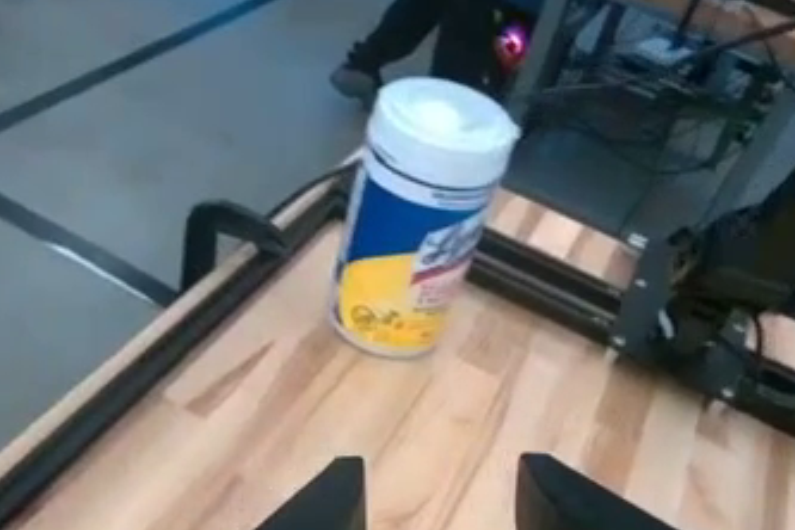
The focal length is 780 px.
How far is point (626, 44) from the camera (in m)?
3.08
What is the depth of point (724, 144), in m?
2.88
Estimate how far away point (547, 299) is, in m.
0.76
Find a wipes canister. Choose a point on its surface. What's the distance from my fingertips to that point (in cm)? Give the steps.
Where the fingertips would meet: at (448, 469), depth ≈ 11.0 cm
Wipes canister: at (445, 134), depth ≈ 54.7 cm
Ahead = object depth − fingertip depth = 54.7 − 11.0 = 43.7 cm
Right of the fingertips ≈ 3.8 cm
Down from the fingertips ≈ -16.0 cm
Total distance = √(ahead² + right² + down²) = √(43.7² + 3.8² + (-16.0)²) = 46.7 cm
